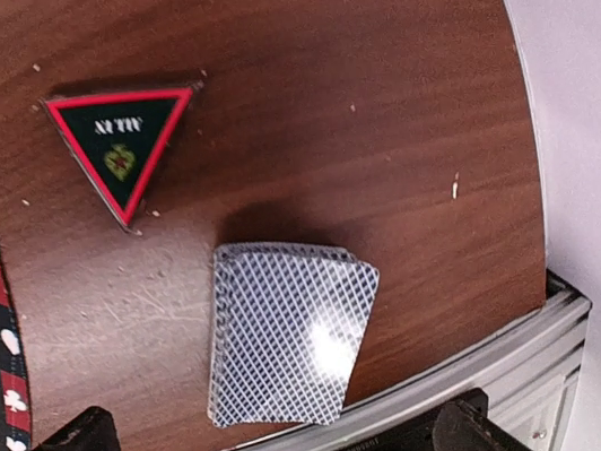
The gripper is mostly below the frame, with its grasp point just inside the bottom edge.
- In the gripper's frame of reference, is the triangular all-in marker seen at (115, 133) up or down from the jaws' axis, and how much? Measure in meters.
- It's 0.065 m up.
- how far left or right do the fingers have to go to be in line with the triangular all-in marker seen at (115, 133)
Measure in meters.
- 0.063 m left, more or less.
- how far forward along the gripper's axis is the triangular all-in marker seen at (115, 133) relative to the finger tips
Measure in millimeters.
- Close to 80 mm.
